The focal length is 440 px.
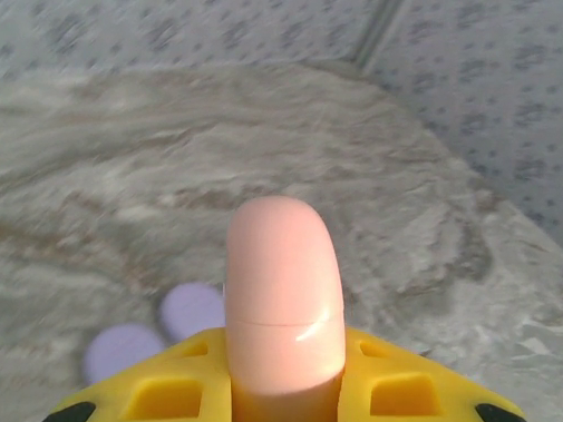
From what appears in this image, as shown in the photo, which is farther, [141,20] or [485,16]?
[485,16]

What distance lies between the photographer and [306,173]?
50.9cm

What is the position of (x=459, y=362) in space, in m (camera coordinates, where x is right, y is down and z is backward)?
(0.163, 0.139, -0.406)

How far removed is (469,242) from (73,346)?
1.492 ft

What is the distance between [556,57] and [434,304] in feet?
1.45

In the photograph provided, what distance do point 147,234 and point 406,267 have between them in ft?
0.87

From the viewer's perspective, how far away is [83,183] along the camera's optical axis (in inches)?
14.68

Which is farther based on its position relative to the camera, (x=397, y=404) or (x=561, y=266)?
(x=561, y=266)

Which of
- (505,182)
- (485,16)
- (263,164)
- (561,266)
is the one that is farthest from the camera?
(505,182)

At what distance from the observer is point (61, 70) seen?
477 mm

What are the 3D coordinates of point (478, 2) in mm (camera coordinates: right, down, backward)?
(312, -330, -678)

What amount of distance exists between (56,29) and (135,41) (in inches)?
3.67

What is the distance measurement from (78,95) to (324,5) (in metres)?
0.42

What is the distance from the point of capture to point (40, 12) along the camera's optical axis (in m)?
0.42

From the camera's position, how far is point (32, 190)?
0.35 metres

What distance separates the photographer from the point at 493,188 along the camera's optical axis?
66.9 cm

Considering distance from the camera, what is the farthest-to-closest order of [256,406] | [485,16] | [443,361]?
1. [485,16]
2. [443,361]
3. [256,406]

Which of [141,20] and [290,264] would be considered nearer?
[290,264]

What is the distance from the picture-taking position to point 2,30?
408mm

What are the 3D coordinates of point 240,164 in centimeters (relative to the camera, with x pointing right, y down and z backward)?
(-4.5, -5.1, -47.3)

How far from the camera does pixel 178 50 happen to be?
0.56m

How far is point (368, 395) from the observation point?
6.5 centimetres

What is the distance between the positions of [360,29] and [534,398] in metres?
0.64
